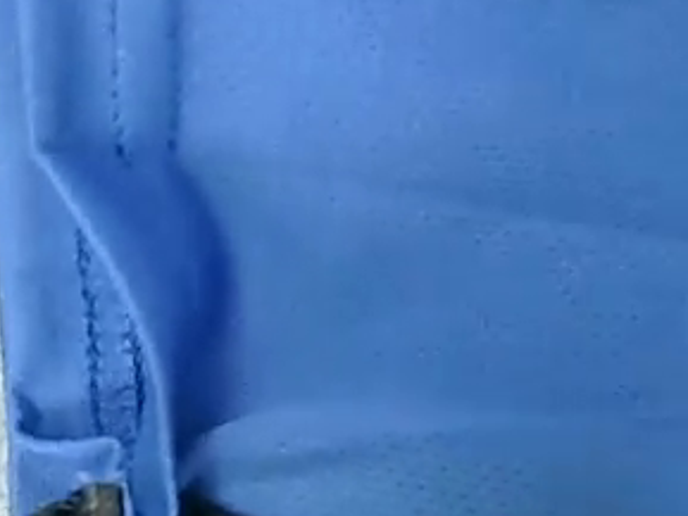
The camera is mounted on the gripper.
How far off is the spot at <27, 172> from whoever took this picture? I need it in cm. ~12.5 centimetres.
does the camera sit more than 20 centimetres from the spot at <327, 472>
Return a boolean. False
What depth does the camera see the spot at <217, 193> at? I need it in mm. ~129 millimetres.
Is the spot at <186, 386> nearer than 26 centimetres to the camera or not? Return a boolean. True
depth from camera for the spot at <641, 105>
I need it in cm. ~13.1 centimetres.
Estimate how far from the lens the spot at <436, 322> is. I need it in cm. ~13.4 centimetres.
